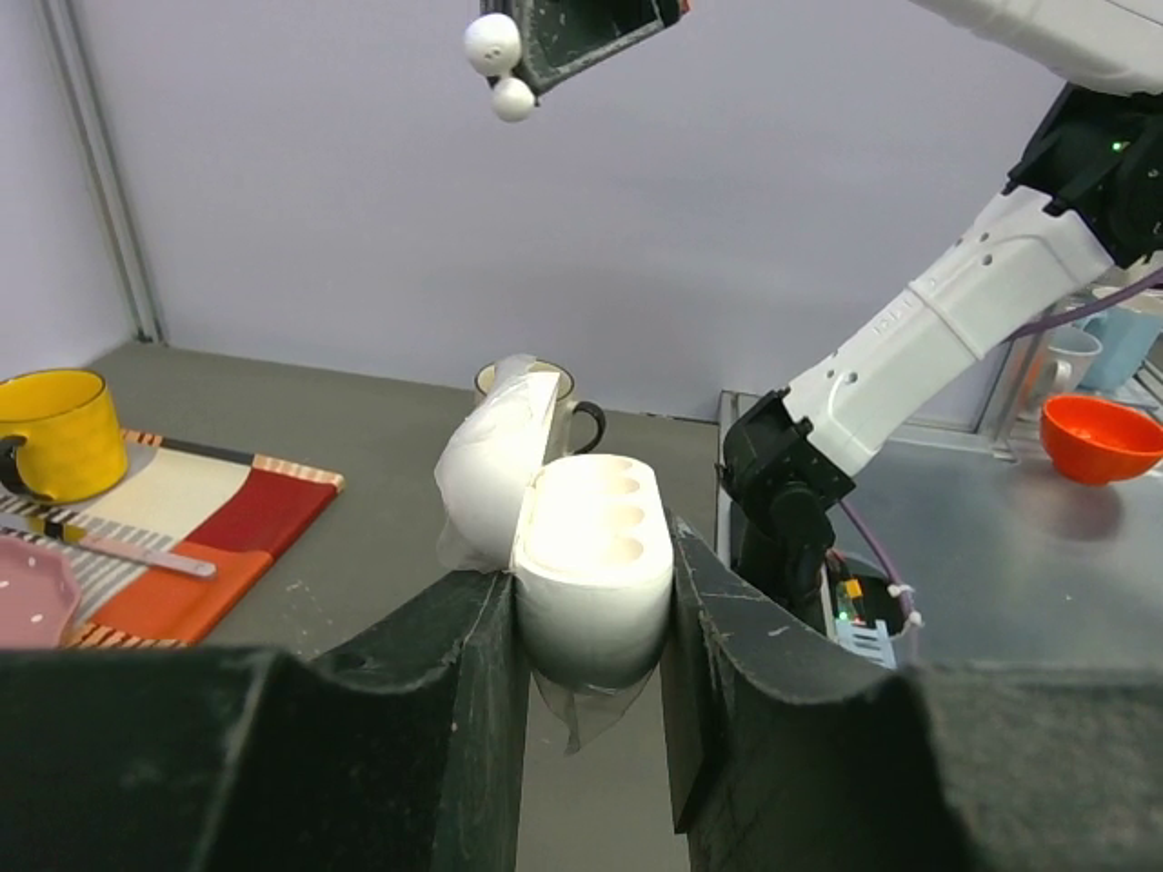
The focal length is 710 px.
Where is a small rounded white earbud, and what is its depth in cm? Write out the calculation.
Pixel: (491, 37)
Edges: (464, 44), (520, 44)
Span in pixels = 520 − 464 = 56 px
Real span ≈ 1.6 cm
Depth = focal length × real span / span in pixels = 710 × 1.6 / 56 = 20.3 cm
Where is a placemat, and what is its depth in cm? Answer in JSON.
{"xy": [228, 507], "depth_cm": 59.0}
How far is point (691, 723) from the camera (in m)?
0.101
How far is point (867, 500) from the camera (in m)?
0.668
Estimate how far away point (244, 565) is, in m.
0.532
